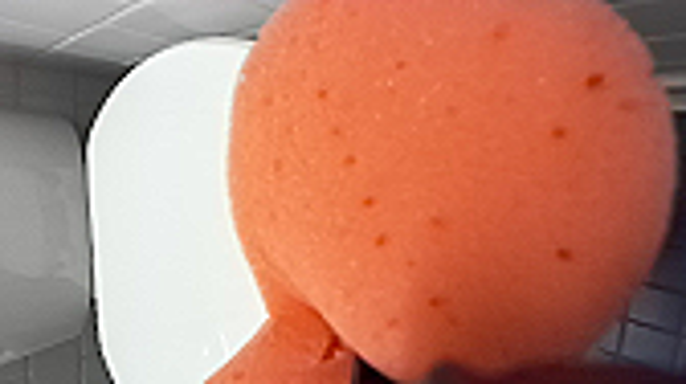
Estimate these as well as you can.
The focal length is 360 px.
(1) What depth would a depth sensor at the camera report for the point at (67, 169)? Tell me briefly.
Solution: The depth is 19.0 in.
(2) Order the point at (79, 296) and the point at (667, 300) by distance to the camera: which is closest? Tell me briefly.
Solution: The point at (667, 300) is closer to the camera.
(3) between the point at (83, 226) and the point at (153, 332) which is further from camera
Tell me briefly.
Solution: The point at (83, 226), it's more distant.
(4) Distance between the point at (153, 332) and the point at (71, 169) please
Tell me briefly.
Solution: Estimated: 10.6 in.
(5) Determine whether the point at (71, 169) is located at a distance greater than 45 in from the camera. Write 1 for yes and 0 for no.
Solution: 0
(6) How far from the point at (67, 169) is the point at (667, 300)? Tell me briefly.
Solution: That's roughly 30.6 in.
